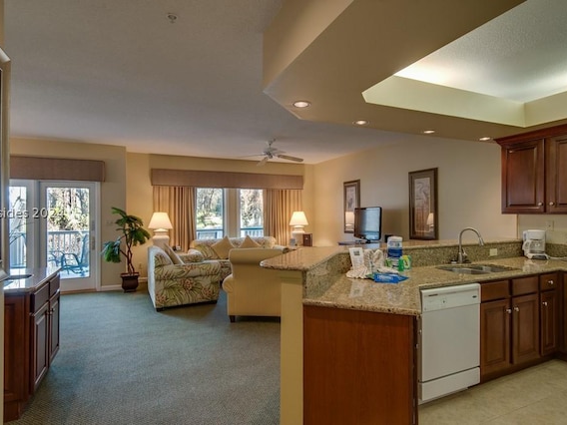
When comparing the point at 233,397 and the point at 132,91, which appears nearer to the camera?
the point at 233,397

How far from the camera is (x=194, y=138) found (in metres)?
5.59

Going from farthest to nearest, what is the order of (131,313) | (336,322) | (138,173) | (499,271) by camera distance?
(138,173) → (131,313) → (499,271) → (336,322)

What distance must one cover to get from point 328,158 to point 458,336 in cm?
551

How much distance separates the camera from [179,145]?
6157 millimetres

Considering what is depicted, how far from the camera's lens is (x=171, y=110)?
4092mm

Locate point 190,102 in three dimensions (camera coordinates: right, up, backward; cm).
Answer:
(-104, 124, -379)

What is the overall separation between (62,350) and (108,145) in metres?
3.91

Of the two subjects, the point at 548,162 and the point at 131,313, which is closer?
the point at 548,162

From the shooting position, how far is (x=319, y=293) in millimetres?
2135

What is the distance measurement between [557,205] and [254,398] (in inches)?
136

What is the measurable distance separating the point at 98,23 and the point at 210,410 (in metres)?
2.76

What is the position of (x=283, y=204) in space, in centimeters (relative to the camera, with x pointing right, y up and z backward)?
(-1, 21, -823)

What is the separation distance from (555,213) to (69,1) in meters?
4.54

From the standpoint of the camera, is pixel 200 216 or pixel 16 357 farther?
pixel 200 216

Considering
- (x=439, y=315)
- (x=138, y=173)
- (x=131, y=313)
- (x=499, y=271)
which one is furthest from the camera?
(x=138, y=173)

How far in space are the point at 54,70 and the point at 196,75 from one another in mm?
1218

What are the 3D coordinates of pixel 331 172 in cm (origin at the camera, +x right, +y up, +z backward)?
(113, 94, -772)

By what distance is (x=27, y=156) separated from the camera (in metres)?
5.76

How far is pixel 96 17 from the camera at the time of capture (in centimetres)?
217

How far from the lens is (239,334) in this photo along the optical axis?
390 cm

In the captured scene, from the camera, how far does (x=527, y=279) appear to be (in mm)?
2859

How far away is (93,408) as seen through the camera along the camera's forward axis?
2.50 meters
